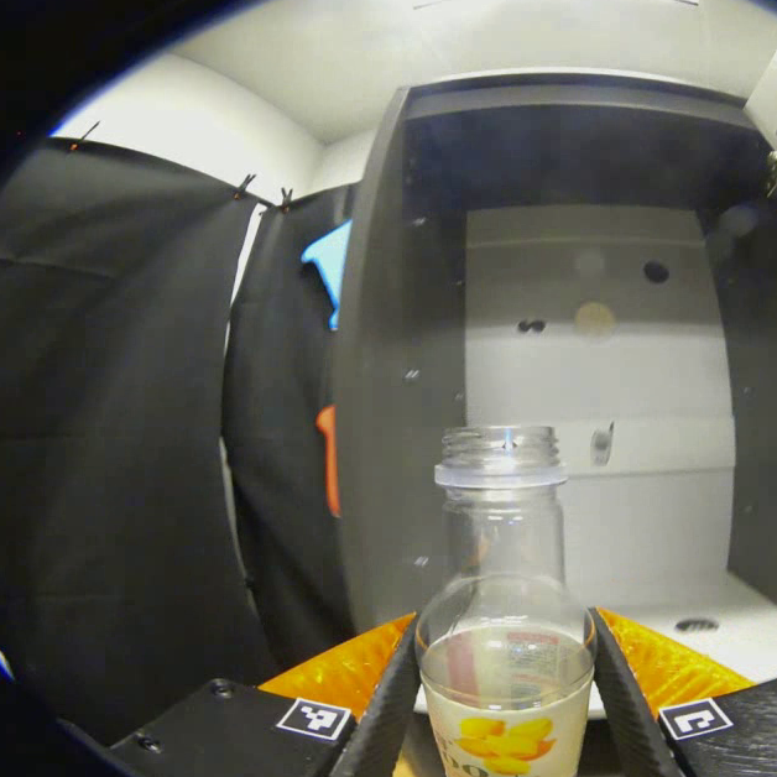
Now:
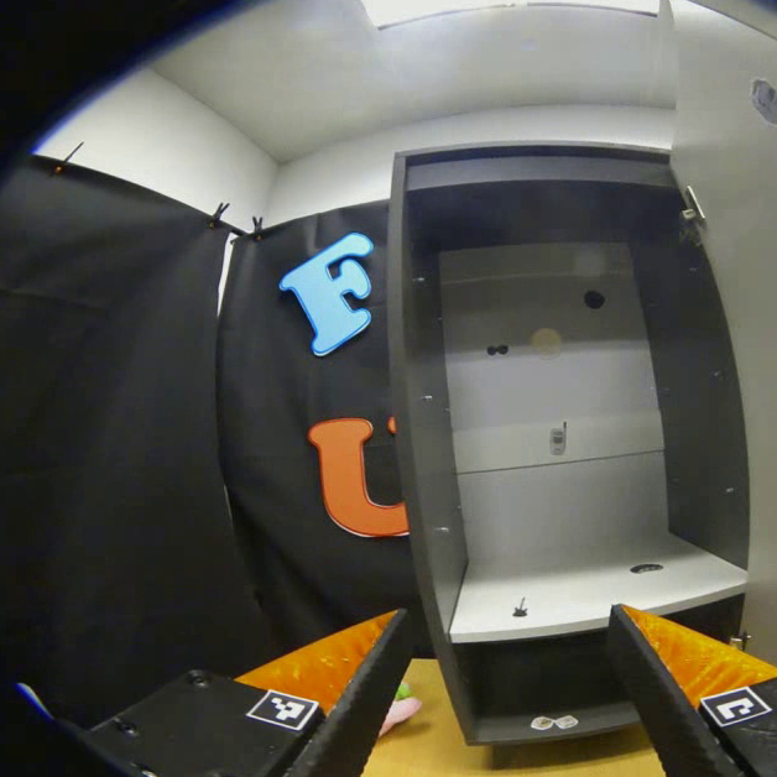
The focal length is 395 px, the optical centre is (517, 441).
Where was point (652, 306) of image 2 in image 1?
[729, 283]
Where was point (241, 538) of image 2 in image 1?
[241, 527]
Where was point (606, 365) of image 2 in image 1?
[669, 355]
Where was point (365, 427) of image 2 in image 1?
hidden
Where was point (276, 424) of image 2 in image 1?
[285, 405]
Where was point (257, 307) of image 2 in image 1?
[277, 279]
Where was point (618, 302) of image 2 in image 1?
[685, 278]
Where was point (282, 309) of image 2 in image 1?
[302, 282]
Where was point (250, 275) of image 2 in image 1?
[274, 246]
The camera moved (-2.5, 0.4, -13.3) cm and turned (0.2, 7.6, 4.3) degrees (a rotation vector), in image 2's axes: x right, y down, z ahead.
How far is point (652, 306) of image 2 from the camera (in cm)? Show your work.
Same point in image 1: (729, 283)
Lens distortion: too large to triangulate
Depth ≈ 56.6 cm
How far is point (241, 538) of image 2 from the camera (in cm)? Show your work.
Same point in image 1: (241, 527)
Lens distortion: too large to triangulate
Depth ≈ 73.7 cm
